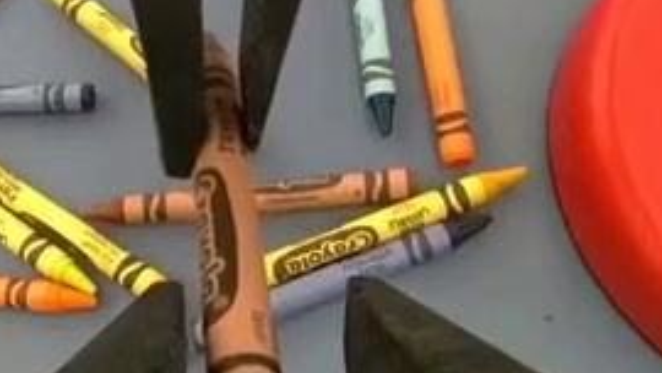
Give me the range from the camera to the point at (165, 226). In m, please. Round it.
In camera coordinates, the point at (165, 226) has a depth of 0.22 m.
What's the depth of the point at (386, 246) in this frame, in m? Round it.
From the viewpoint of this photo, the point at (386, 246) is 0.21 m away.
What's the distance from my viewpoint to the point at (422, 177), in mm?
The point at (422, 177) has a depth from the camera of 226 mm.
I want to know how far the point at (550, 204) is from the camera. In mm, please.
The point at (550, 204) has a depth from the camera of 225 mm.
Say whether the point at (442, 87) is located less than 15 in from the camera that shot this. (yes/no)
yes
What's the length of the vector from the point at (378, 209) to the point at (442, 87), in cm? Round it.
The actual distance between the point at (378, 209) and the point at (442, 87) is close to 4 cm.
